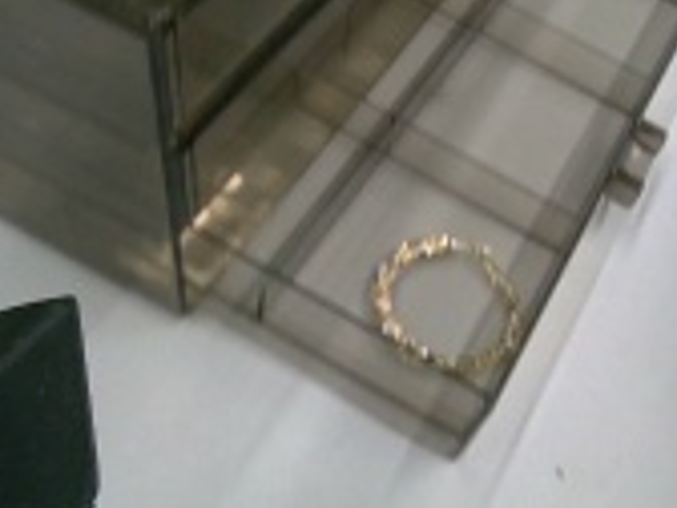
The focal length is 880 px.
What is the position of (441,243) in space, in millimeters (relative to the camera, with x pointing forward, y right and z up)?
(265, 32, 3)

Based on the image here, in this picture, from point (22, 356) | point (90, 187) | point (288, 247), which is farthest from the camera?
point (288, 247)

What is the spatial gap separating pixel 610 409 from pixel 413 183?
0.093 meters

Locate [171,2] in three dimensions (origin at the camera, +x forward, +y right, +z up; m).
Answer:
(0.164, -0.030, 0.046)

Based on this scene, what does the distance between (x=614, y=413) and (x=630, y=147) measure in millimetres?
87

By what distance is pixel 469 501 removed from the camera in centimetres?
22.4

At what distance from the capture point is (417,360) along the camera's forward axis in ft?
0.708

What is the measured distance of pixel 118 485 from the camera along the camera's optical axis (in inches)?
8.64

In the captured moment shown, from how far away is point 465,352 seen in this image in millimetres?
247

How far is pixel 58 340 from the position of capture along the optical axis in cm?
8.3

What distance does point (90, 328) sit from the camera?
0.242 meters

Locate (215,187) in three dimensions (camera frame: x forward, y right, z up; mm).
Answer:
(218, -29, 16)

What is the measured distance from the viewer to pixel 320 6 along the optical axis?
0.734 ft

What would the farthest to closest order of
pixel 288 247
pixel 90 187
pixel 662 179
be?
pixel 662 179, pixel 288 247, pixel 90 187

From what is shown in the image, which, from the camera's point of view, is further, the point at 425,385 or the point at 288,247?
the point at 288,247

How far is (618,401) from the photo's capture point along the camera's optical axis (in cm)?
24.3

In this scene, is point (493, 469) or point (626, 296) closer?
point (493, 469)

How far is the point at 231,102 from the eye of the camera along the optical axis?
0.668ft

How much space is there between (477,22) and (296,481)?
0.604 ft

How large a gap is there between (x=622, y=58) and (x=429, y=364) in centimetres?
16.8

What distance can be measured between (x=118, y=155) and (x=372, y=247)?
0.091 metres

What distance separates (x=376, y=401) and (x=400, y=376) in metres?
0.015

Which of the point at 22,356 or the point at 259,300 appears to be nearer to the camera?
the point at 22,356
